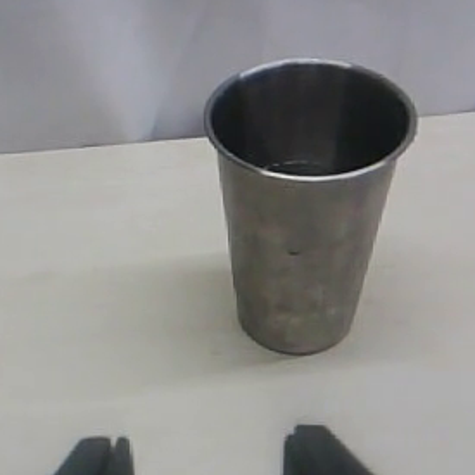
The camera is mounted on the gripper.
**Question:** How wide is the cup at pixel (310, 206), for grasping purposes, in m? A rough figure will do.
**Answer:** 0.07 m.

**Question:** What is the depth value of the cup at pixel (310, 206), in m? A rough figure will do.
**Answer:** 0.34 m.

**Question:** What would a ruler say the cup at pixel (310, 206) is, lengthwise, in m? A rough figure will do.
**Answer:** 0.13 m.

